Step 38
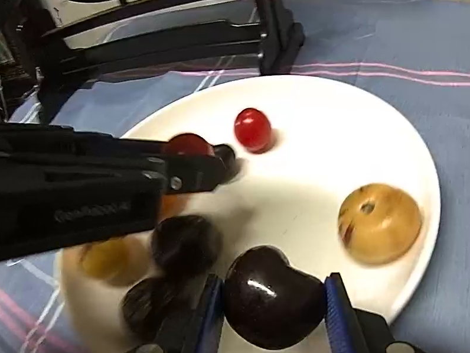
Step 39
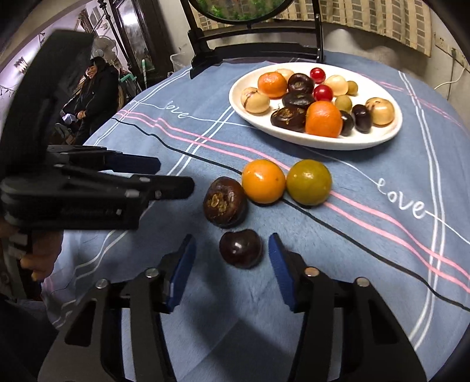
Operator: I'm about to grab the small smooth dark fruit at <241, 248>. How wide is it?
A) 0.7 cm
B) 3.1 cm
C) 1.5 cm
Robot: B
